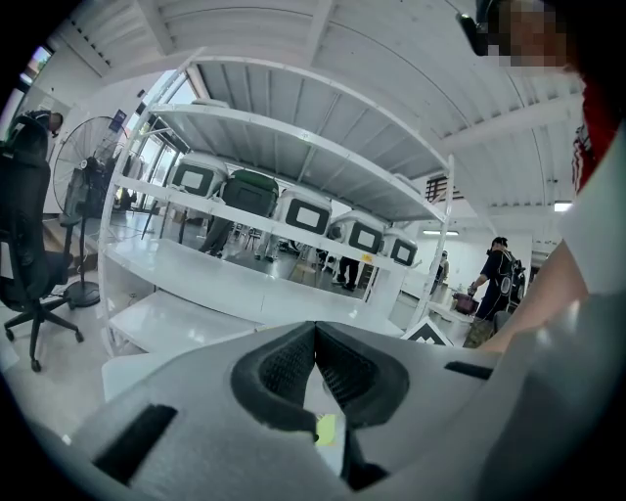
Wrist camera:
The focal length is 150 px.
- Checking: how far is the point at x=228, y=320 from my camera right now?
- 53.2 cm.
- the camera and the point at x=208, y=242 more than 100 cm apart? (Y/N)
- Y.
- Which has the lower depth value, the point at x=205, y=335 or the point at x=387, y=330?
- The point at x=205, y=335.
- Check which of the point at x=323, y=123 and the point at x=292, y=148 is farther from the camera.
- The point at x=323, y=123.
- Guess how far the point at x=263, y=248 is from the lens.
- 369.6 cm.
- Between the point at x=263, y=248 and the point at x=205, y=335, what's the distance?
- 340.9 cm.
